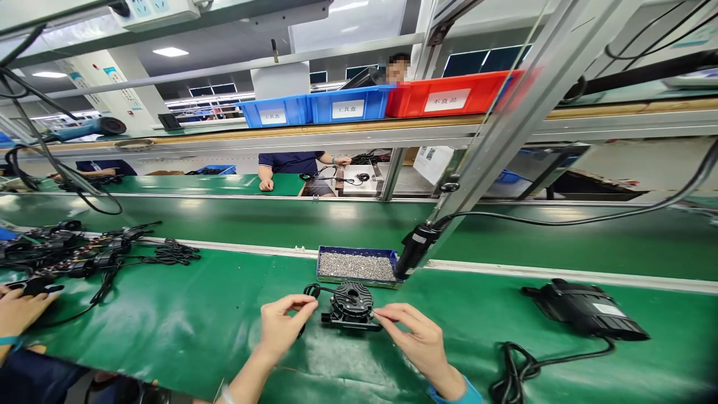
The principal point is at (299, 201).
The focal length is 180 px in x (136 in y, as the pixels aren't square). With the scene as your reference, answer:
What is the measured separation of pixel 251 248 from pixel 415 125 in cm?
66.1

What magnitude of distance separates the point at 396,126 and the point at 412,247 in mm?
296

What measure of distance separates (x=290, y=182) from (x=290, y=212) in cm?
41.0

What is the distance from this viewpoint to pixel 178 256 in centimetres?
65.5

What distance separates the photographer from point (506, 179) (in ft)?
3.241

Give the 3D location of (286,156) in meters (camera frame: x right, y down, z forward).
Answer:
(-0.099, -0.460, 1.359)

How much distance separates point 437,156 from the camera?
2.752 ft

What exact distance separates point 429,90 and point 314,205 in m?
0.720

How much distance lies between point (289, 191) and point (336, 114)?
81.1 cm

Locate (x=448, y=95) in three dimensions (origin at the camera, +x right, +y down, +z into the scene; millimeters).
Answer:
(217, -204, 255)

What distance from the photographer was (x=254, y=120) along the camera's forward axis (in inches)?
13.54

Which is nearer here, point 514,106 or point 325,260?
point 514,106

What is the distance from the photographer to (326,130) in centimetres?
32.1

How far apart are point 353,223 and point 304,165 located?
0.785m

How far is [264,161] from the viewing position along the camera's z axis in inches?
52.28

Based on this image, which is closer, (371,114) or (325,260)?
(371,114)

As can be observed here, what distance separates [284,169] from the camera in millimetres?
1433

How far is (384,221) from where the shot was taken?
832mm

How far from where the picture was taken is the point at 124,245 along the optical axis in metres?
0.716

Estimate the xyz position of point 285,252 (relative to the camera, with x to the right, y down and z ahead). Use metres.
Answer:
(-0.049, 0.244, 0.626)
